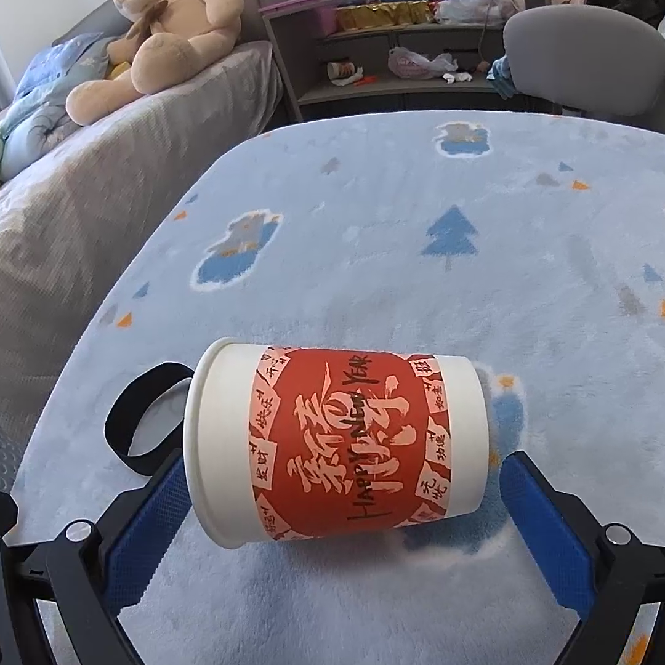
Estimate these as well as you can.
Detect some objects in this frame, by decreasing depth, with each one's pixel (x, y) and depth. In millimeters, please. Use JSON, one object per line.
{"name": "red white paper cup", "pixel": [341, 69], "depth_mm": 1043}
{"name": "gray shelf", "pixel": [324, 92], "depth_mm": 987}
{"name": "clear plastic bag", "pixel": [404, 63], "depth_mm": 885}
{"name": "black strap loop", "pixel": [122, 420], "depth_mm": 173}
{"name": "red white paper cup", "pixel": [282, 443], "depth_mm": 93}

